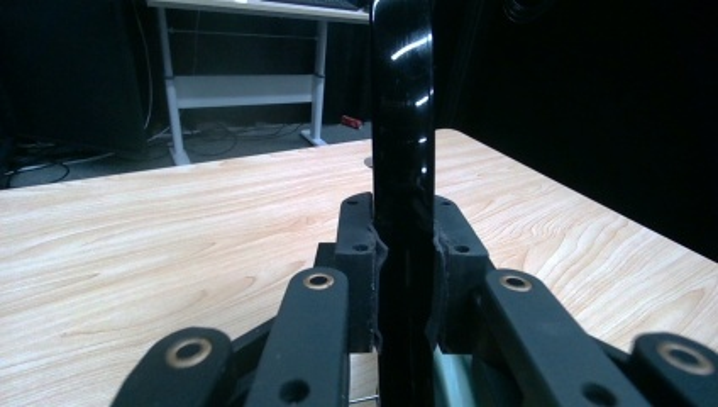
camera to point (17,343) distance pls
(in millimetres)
250 millimetres

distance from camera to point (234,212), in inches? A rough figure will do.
16 inches

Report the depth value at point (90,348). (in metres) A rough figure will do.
0.25 metres

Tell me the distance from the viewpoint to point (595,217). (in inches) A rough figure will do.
20 inches

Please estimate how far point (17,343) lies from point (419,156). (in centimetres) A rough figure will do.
32 centimetres

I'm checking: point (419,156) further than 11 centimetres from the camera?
no

